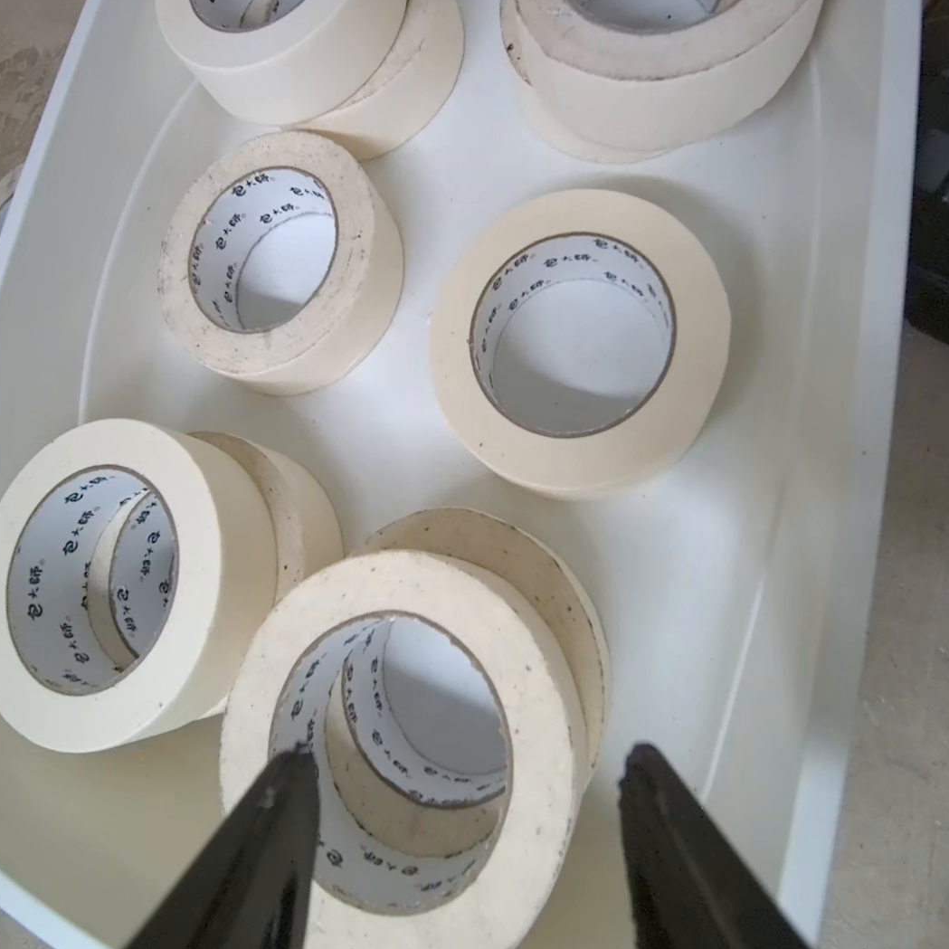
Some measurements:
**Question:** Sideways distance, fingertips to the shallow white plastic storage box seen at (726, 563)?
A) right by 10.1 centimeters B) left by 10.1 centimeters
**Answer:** A

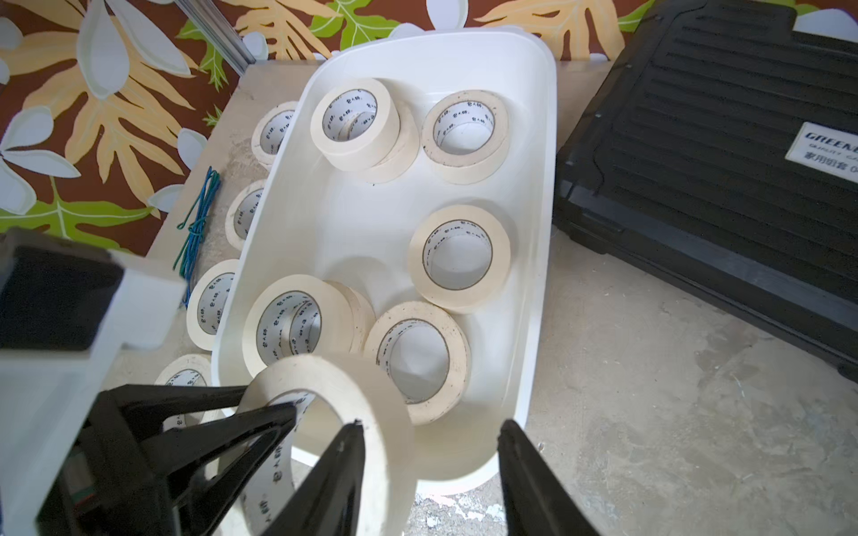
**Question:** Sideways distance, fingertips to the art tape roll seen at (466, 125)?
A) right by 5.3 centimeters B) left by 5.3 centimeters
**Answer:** A

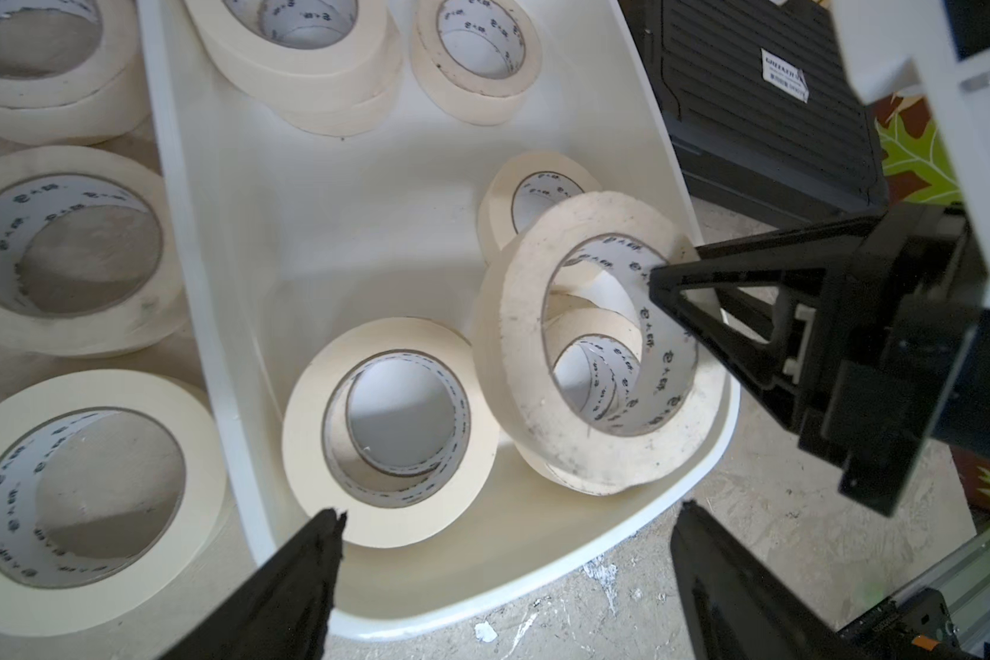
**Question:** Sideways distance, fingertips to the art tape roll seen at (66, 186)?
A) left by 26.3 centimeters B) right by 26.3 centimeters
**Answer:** A

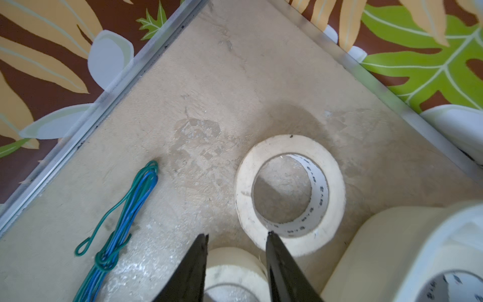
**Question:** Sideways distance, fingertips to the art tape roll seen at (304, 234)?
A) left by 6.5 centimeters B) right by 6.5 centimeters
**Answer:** B

